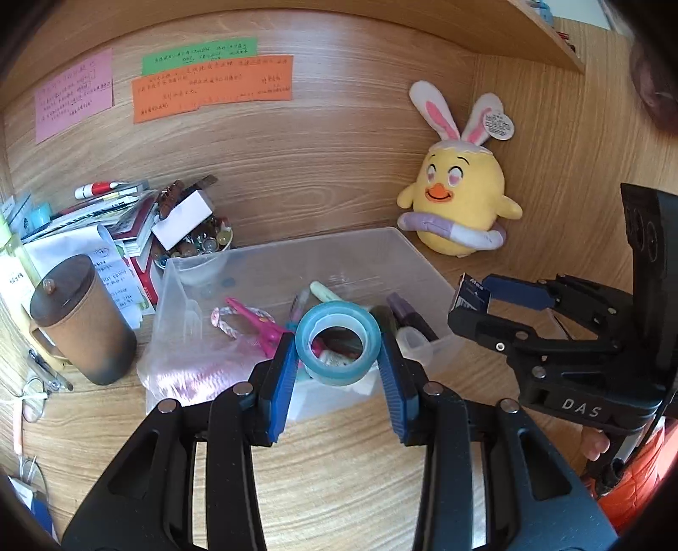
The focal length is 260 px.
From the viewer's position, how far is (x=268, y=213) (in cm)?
36.7

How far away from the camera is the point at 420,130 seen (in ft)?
1.221

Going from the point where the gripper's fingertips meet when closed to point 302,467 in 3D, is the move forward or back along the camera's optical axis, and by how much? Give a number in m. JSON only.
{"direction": "forward", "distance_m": 0.031}

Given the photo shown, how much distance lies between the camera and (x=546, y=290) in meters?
0.140

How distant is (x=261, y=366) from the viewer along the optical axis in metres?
0.090

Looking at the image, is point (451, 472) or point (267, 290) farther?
point (267, 290)

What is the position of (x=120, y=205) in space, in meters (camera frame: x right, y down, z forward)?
(-0.216, -0.068, 0.182)

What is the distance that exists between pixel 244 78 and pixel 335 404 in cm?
36.4

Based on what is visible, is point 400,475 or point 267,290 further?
point 267,290

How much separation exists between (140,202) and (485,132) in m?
0.469

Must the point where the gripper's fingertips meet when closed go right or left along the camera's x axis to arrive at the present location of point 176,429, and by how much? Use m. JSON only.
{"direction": "left", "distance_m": 0.047}

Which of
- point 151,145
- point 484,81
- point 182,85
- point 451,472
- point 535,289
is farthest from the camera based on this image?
point 484,81

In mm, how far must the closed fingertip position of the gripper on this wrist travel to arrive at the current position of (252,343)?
101

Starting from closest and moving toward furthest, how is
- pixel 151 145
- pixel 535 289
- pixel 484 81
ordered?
pixel 535 289, pixel 151 145, pixel 484 81

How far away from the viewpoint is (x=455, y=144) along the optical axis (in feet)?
1.047

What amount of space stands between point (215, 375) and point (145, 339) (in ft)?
0.629

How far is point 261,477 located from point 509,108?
1.811 ft

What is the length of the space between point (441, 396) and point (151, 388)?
153mm

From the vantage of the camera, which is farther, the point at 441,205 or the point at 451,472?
the point at 441,205

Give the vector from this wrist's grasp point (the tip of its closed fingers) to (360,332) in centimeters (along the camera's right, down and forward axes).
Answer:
(1.1, -0.7, -0.8)

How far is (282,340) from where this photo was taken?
0.109 metres

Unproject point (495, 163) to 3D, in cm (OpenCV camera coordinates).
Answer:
(22.7, -16.0, 30.3)

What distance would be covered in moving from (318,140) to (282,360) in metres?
0.323

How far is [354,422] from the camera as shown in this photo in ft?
0.644

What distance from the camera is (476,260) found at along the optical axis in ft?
1.287

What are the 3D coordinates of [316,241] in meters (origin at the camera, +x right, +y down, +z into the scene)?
(-0.024, -0.034, 0.272)

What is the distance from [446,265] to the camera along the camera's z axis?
1.233 ft
